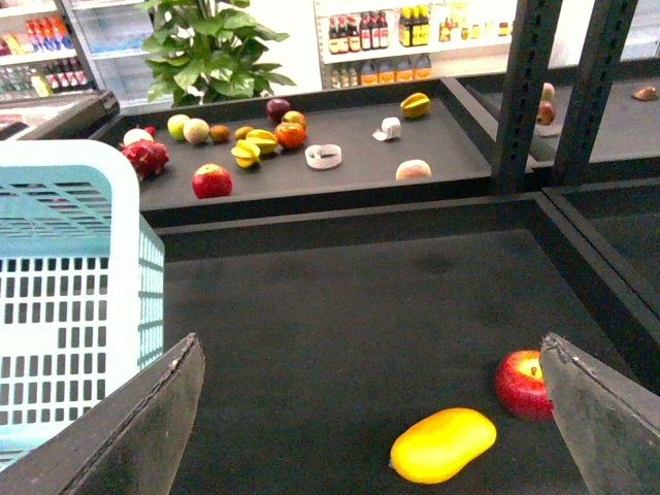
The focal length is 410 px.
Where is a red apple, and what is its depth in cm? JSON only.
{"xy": [525, 385], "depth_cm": 46.1}
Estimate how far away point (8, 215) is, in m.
0.350
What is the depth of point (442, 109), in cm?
131.3
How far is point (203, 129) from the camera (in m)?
1.271
